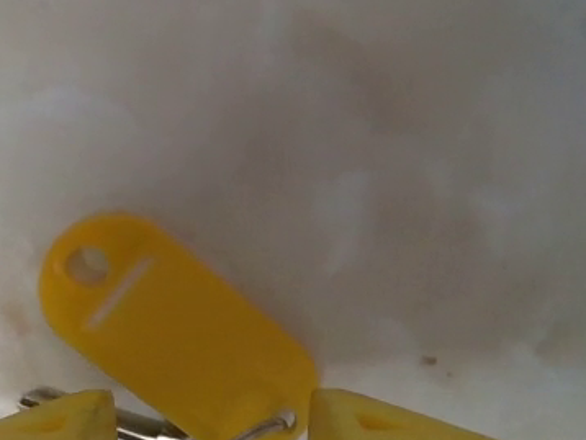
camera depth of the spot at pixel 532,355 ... 11.7 cm
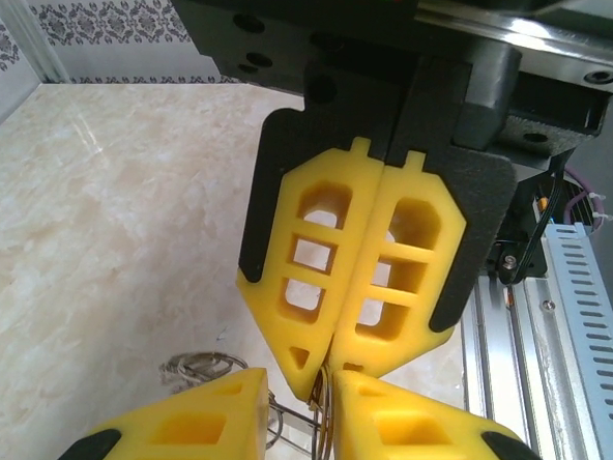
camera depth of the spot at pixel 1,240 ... 48.4 cm
